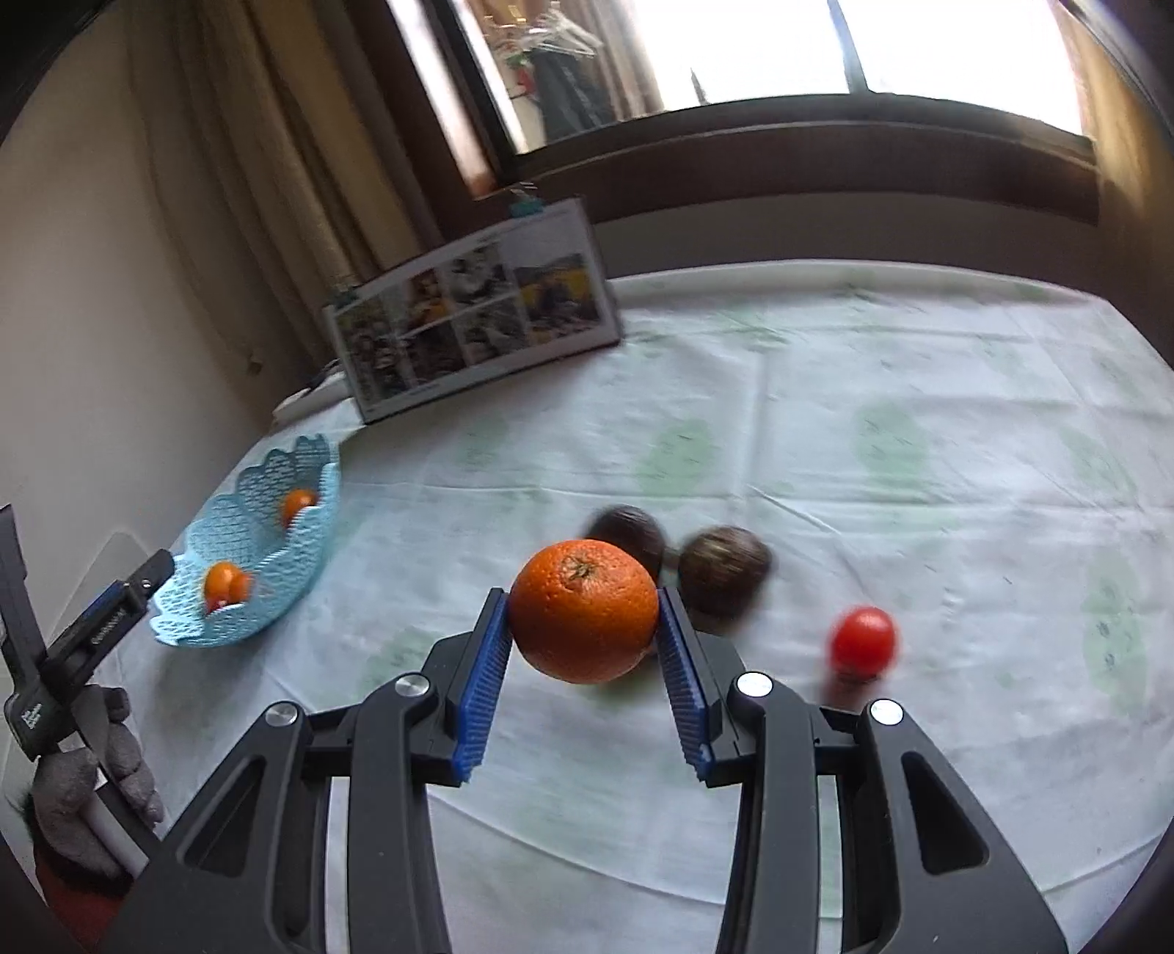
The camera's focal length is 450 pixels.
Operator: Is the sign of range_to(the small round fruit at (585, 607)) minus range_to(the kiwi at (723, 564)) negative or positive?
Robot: Negative.
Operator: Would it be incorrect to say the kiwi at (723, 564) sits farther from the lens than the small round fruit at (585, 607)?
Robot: No.
